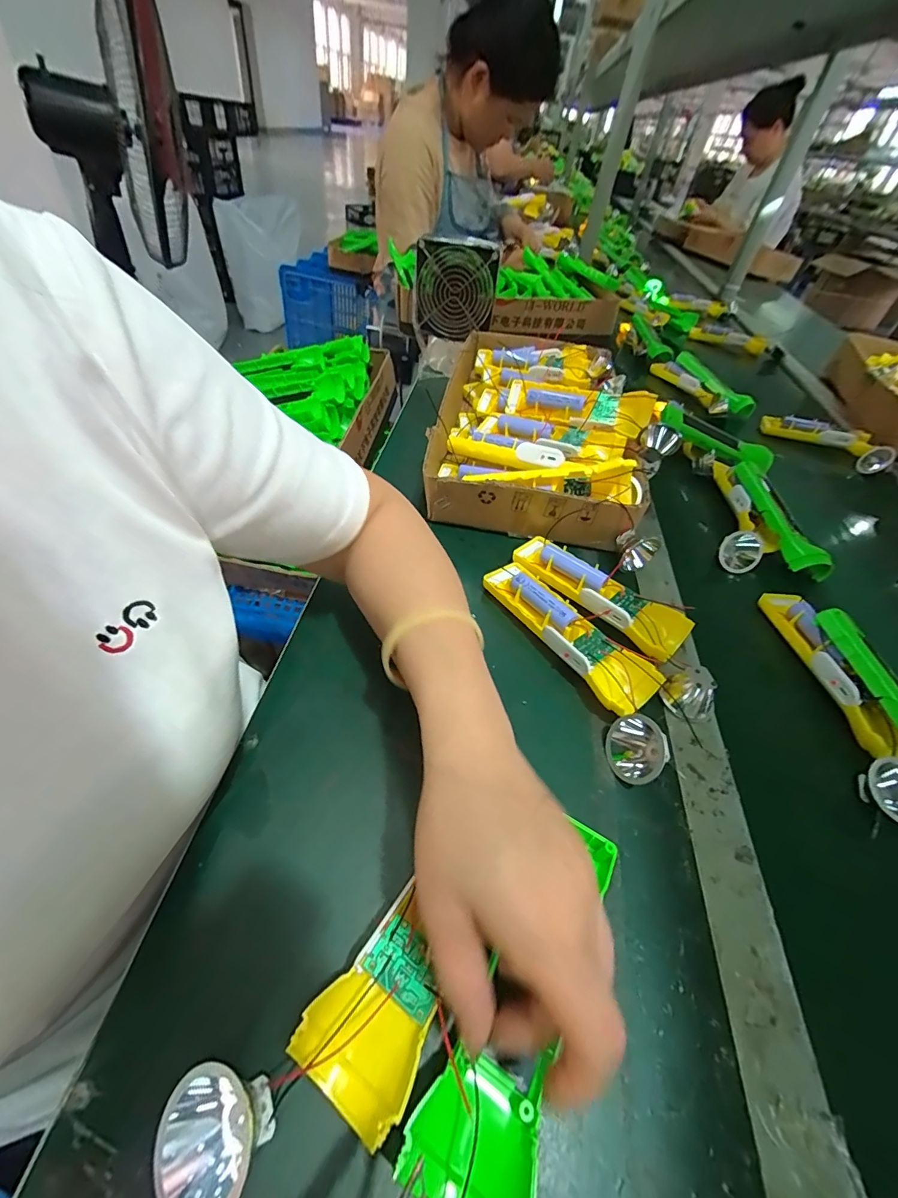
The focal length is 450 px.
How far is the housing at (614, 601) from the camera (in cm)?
40.7
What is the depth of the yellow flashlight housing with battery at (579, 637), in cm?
37.2
